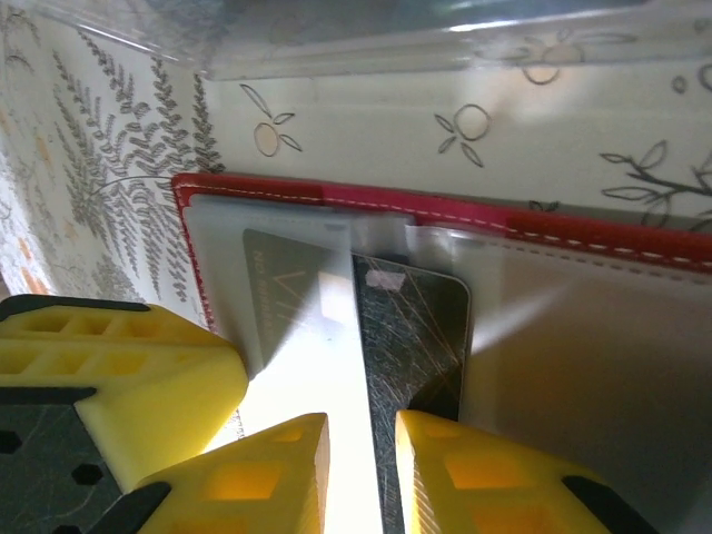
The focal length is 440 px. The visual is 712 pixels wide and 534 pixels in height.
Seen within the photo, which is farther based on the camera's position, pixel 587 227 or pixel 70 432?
pixel 70 432

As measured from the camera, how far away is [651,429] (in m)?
0.067

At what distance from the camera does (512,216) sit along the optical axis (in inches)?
2.73

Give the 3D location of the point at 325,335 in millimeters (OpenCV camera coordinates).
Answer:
(-8, 16, 104)

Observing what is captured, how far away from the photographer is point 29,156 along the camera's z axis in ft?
0.775

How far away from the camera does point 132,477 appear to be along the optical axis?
0.097m

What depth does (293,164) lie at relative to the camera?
3.89 inches

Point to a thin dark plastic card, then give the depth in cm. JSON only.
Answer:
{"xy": [417, 317], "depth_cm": 8.6}

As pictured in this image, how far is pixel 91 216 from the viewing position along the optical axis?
20.5cm

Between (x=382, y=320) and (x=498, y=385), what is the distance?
2.6 cm

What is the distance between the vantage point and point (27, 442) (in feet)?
0.291

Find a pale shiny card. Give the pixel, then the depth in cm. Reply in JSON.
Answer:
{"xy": [292, 292], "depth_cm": 10.6}

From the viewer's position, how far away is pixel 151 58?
0.121 m

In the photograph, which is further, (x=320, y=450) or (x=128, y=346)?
(x=128, y=346)

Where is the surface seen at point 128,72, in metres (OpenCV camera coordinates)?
(-0.071, -0.060, 0.132)

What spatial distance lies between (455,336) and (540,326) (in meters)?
0.016

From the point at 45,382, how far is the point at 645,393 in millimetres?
115

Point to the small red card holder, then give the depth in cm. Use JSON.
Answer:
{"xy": [478, 215], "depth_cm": 7.3}

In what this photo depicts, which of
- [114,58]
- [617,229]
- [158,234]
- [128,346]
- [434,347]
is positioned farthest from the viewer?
[158,234]

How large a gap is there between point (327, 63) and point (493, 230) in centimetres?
4.4
